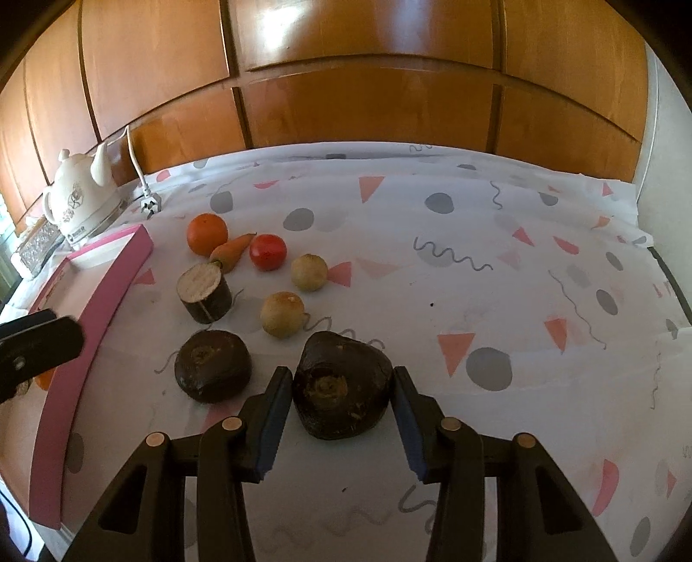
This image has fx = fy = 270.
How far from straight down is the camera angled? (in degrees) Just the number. 46
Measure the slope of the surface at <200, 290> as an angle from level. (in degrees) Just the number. 9
